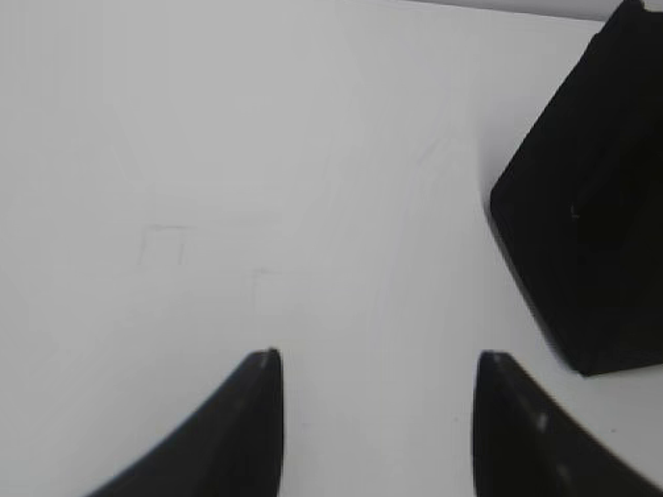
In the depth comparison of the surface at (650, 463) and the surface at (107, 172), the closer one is the surface at (650, 463).
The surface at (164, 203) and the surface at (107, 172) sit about 5.5 cm from each other.
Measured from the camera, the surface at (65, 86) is 56.3 cm away.
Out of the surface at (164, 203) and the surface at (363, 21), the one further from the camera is the surface at (363, 21).
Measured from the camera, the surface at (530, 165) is 42.2 cm away.
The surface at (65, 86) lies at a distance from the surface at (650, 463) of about 52.3 cm.
